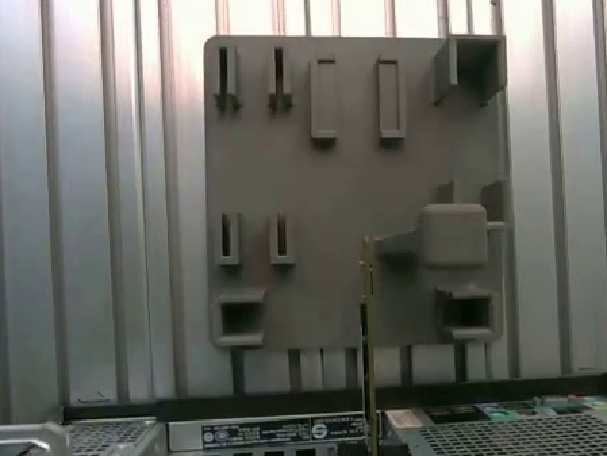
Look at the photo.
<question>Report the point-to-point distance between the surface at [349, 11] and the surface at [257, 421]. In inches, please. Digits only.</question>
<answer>11.6</answer>
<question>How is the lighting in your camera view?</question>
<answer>The lighting is uneven, with bright glare on the ribbed metal near the top and dimmer areas lower down.</answer>
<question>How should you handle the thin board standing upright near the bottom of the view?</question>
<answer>Hold it gently by its edges and avoid bending it.</answer>
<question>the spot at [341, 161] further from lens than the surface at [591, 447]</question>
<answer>Yes</answer>
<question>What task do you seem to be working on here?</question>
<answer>Handling computer hardware parts</answer>
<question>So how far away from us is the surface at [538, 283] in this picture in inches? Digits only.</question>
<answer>14.9</answer>
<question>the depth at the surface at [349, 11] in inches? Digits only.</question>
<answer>15.5</answer>
